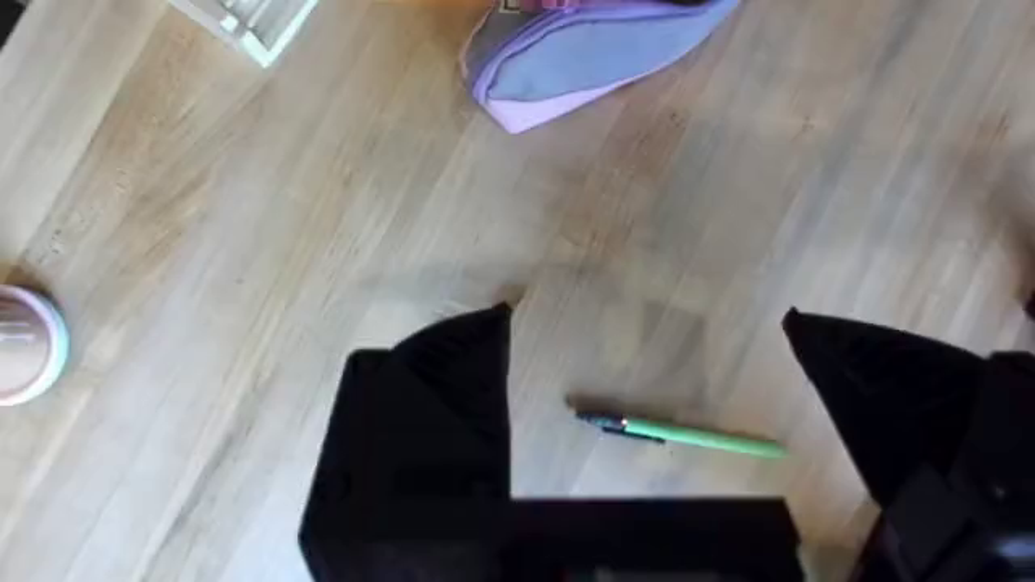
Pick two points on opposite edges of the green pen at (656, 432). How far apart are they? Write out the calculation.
Physical span ≈ 14.3 cm
Edge pixels: (581, 419), (785, 454)
Span in the image = sqrt((785 - 581)^2 + (454 - 419)^2) = 207 px
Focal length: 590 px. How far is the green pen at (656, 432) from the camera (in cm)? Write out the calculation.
Depth = focal length * physical span / span in the image = 590 * 14.3 / 207 = 40.8 cm
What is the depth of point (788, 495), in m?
0.410
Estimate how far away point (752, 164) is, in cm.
41.9
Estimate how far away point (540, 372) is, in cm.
41.0
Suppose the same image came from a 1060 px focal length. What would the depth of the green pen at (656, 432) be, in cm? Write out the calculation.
Depth = focal length * physical span / span in the image = 1060 * 14.3 / 207 = 73.2 cm
